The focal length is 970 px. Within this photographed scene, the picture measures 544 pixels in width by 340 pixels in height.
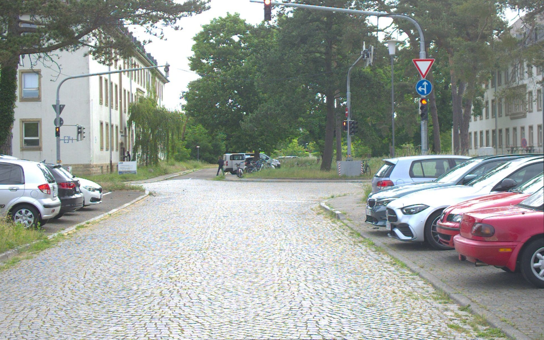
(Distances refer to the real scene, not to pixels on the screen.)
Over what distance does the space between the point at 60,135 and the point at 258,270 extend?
57882 mm

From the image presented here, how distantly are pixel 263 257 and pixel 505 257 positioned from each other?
173 inches

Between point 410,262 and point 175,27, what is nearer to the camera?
point 410,262

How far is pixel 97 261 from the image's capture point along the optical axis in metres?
14.1

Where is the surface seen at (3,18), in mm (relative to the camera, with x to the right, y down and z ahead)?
(-10751, -5933, 39160)

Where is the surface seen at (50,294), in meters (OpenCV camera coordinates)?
(-2.46, 1.43, 10.90)

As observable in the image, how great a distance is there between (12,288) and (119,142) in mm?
67300

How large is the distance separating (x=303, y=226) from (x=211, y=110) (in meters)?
56.9

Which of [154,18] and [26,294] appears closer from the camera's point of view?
[26,294]

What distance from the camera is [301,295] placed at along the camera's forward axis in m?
10.6

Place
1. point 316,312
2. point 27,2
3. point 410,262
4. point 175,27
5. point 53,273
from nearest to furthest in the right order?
point 316,312, point 53,273, point 410,262, point 27,2, point 175,27

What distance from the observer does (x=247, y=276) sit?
1206 centimetres

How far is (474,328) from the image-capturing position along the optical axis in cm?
905

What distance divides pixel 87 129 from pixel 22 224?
5190 centimetres

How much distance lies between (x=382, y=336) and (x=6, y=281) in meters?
5.83

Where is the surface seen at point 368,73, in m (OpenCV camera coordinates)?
(6.13, -5.78, 60.80)

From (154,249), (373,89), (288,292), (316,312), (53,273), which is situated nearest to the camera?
(316,312)

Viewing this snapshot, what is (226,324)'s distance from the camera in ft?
29.0

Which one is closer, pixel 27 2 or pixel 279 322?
pixel 279 322

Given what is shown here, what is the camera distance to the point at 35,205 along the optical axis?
20036 mm

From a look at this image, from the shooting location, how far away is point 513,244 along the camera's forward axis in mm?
10954

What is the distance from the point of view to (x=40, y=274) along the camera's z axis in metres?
13.0

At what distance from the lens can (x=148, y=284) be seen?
11.4 m
